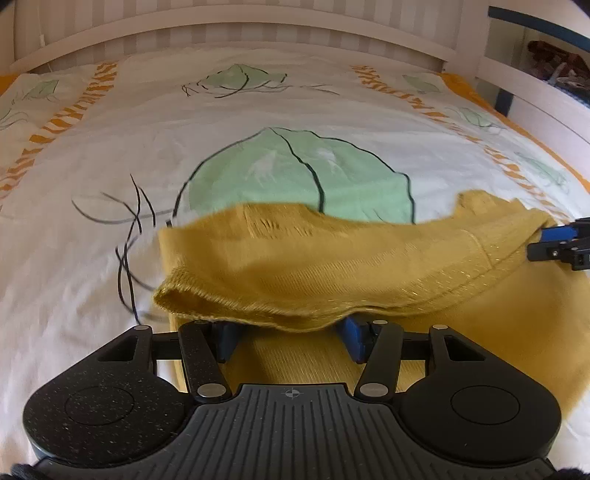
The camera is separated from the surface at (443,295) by 153 mm.
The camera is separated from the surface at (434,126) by 453 mm.
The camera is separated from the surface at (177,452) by 39 mm.
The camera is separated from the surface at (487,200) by 259 mm.
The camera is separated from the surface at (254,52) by 701 mm.
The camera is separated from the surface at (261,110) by 409 mm.
